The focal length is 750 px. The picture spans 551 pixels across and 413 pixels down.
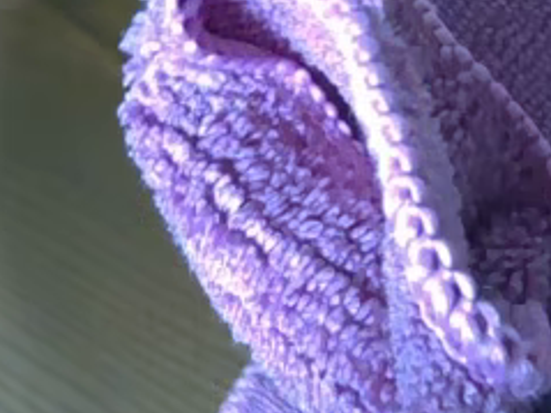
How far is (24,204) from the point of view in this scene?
0.718ft

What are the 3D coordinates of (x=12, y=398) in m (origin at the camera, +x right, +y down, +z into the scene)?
(-0.064, 0.047, 0.211)

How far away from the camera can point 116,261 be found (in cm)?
19.9

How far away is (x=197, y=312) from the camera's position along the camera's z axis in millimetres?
184

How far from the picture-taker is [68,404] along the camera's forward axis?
0.201 metres

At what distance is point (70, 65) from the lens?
21.7 centimetres

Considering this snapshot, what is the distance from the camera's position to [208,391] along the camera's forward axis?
7.06 inches

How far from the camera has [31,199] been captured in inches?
8.56

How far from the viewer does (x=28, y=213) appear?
217mm

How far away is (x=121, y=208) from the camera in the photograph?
0.658ft
